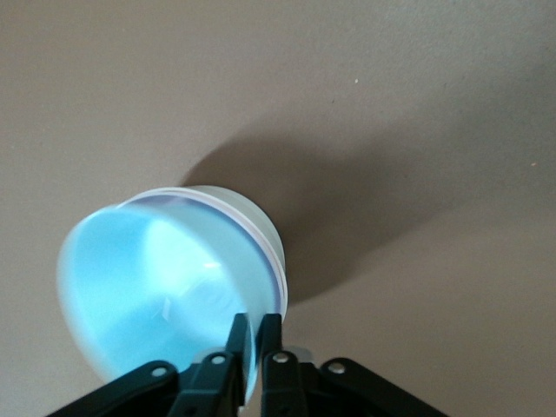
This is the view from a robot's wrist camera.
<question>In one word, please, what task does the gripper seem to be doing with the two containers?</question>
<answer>Stacking</answer>
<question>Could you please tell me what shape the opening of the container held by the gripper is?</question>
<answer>Round, like a circle</answer>
<question>Estimate how far from the lens point x=337, y=42 is. Measure in centimetres.</question>
<answer>About 17.6 cm</answer>
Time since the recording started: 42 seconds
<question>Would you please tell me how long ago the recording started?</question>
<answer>The recording started 42 seconds ago.</answer>
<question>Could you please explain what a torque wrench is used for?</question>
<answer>A torque wrench is used to tighten a bolt or nut to a specific torque.</answer>
<question>Estimate depth: the white bowl near x=265, y=234. Measure in centimetres.</question>
<answer>About 18.2 cm</answer>
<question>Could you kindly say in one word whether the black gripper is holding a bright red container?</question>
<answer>Blue</answer>
